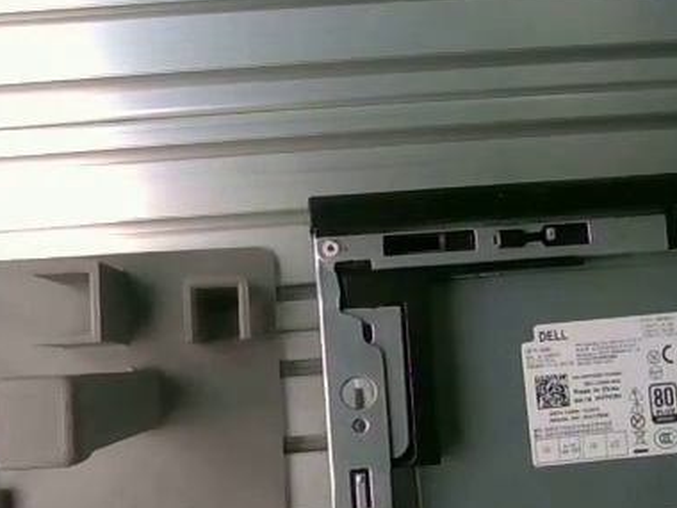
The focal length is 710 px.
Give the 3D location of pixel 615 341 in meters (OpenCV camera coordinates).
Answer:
(0.084, 0.027, 0.211)

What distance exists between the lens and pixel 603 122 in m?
0.387

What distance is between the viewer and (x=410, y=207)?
20.6 centimetres

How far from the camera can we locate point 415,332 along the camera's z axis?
20.1 centimetres

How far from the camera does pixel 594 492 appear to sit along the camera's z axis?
205 mm

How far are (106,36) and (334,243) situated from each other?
254 mm

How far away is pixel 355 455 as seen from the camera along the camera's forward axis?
192 millimetres

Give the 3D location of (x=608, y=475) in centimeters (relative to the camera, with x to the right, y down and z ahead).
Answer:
(8.1, 6.7, 20.6)

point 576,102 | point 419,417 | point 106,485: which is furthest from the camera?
point 576,102

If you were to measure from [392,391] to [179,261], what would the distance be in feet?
0.665

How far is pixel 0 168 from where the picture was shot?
0.384m

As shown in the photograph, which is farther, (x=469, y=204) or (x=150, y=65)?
(x=150, y=65)

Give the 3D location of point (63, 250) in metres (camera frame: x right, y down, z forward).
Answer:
(-0.146, -0.001, 0.377)

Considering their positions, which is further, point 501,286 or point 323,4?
point 323,4

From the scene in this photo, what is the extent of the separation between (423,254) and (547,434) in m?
0.066

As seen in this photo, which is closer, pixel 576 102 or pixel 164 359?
pixel 164 359

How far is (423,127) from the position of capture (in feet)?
1.268

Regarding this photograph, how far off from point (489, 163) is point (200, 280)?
16.7 centimetres

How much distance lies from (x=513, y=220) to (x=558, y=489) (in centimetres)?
8.2

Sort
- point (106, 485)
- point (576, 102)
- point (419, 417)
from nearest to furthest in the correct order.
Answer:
point (419, 417), point (106, 485), point (576, 102)

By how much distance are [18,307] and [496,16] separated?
0.299m

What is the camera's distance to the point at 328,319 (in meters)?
0.198

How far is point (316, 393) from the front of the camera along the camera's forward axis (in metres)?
0.366
